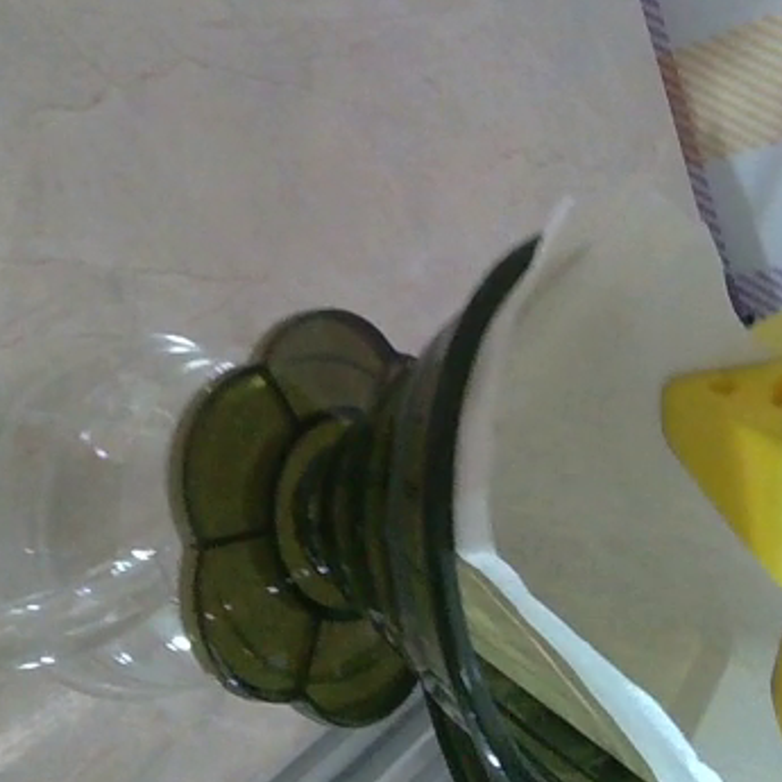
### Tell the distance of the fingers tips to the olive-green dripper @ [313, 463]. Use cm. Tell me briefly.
11.0cm, roughly.

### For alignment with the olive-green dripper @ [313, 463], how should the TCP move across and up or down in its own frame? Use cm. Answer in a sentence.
Move 0.2cm left and 4.7cm down.

